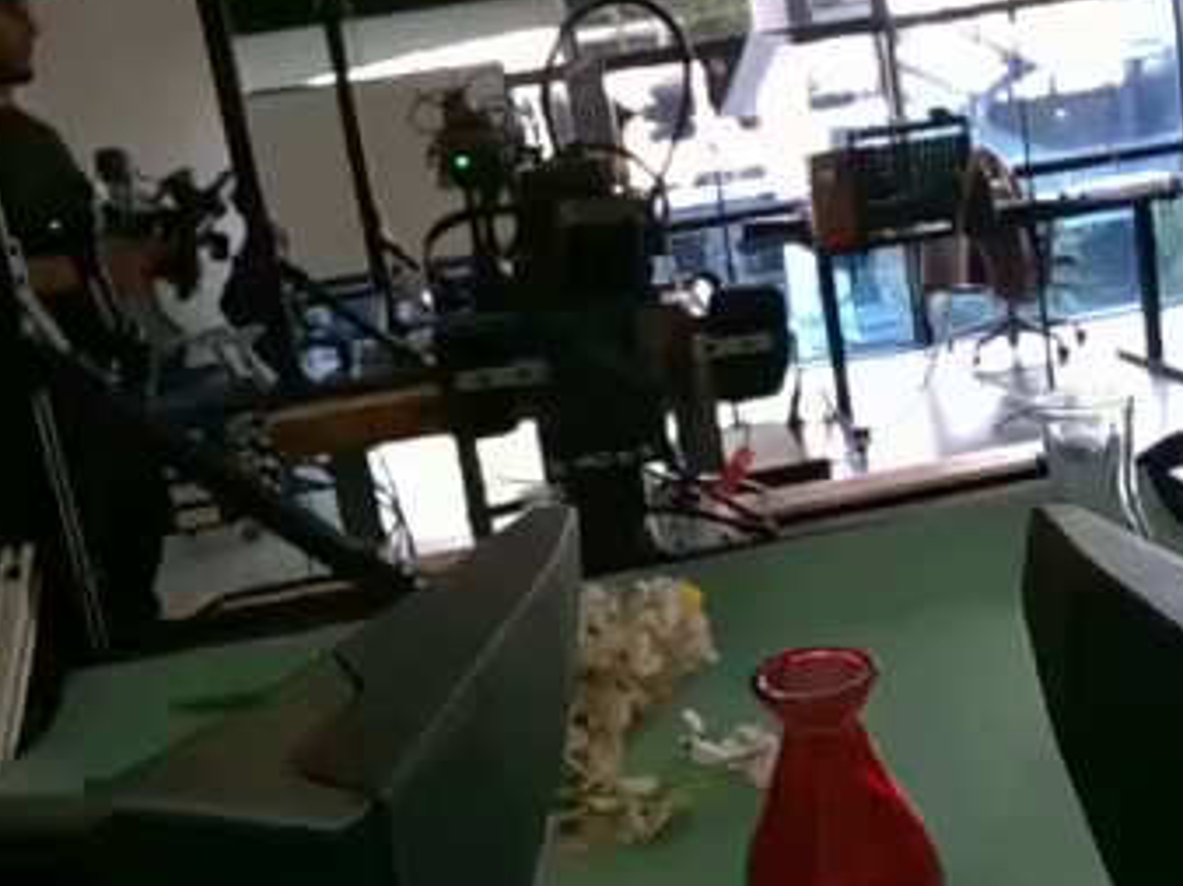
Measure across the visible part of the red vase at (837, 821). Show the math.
Actual size ≈ 5.3 cm
Endpoints: (761, 821), (918, 821)
Size in the image = 918 − 761 = 157 px
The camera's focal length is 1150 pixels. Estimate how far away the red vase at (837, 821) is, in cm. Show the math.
Depth = focal length × actual size ÷ size in the image = 1150 × 5.3 ÷ 157 = 38.8 cm
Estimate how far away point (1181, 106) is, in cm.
467.9
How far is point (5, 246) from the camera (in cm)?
71.0
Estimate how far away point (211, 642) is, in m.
0.777
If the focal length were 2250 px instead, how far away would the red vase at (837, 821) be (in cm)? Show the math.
Depth = focal length × actual size ÷ size in the image = 2250 × 5.3 ÷ 157 = 76.0 cm
